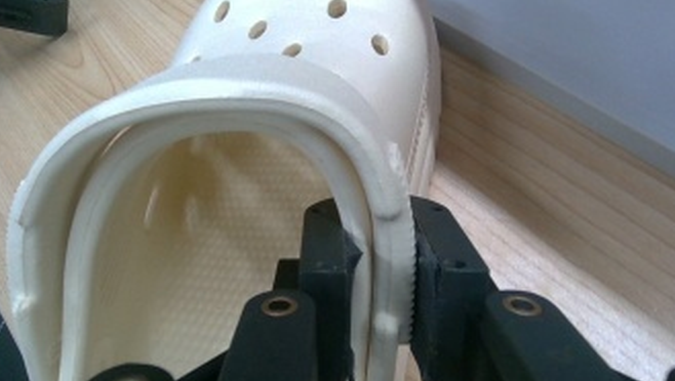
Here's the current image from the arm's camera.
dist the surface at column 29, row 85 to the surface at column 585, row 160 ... 291 millimetres
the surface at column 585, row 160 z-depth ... 174 millimetres
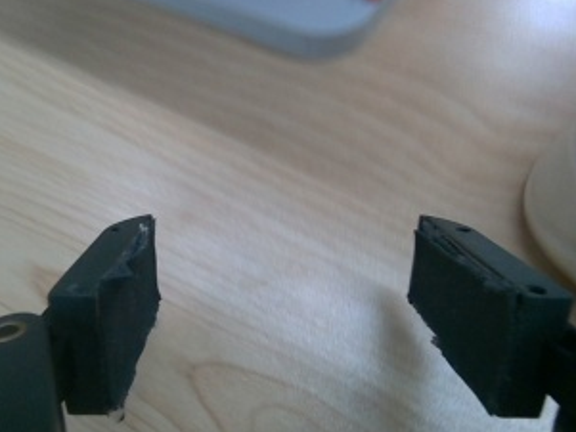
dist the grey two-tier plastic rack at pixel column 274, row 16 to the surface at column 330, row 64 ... 29 millimetres
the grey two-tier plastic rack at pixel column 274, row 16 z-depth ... 165 millimetres
